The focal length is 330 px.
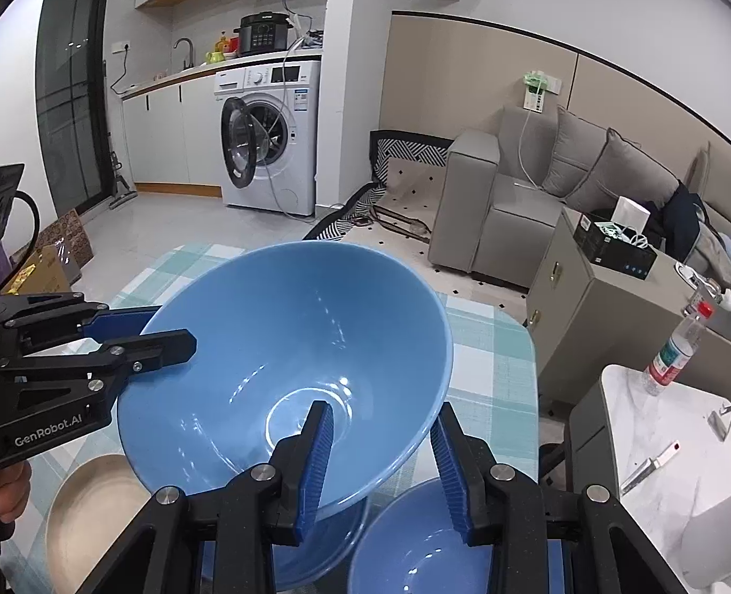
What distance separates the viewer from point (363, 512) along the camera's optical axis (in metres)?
0.185

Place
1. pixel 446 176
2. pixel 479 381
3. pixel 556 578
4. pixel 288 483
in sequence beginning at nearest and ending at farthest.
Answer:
1. pixel 288 483
2. pixel 556 578
3. pixel 479 381
4. pixel 446 176

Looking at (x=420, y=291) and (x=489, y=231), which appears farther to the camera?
(x=489, y=231)

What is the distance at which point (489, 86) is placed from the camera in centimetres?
142.8

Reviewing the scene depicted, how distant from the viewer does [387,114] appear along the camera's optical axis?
175.3cm

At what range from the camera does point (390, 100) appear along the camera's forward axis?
1694mm

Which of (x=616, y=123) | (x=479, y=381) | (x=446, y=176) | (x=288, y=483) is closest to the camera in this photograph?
(x=288, y=483)

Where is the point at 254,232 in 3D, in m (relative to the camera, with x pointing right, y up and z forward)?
(-0.567, 0.335, 1.587)

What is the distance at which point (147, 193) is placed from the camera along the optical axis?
6.989 ft

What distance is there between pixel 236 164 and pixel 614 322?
171.9 centimetres

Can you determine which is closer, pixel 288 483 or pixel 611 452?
pixel 288 483

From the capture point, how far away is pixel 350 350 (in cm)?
20.0

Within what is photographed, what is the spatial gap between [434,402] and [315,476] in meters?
0.050

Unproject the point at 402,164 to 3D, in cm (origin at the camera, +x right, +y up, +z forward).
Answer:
(21.5, 81.7, 188.8)

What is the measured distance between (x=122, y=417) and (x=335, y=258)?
0.490ft

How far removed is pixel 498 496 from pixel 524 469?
0.287 m

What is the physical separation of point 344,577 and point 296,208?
166.8cm

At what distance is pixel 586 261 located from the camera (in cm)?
59.0

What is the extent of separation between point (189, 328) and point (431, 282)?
119.3 centimetres

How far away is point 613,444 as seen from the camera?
0.383 m

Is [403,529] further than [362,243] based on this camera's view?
No

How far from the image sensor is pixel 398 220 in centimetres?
173.0

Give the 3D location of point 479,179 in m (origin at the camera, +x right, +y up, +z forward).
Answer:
(0.399, 0.427, 1.062)
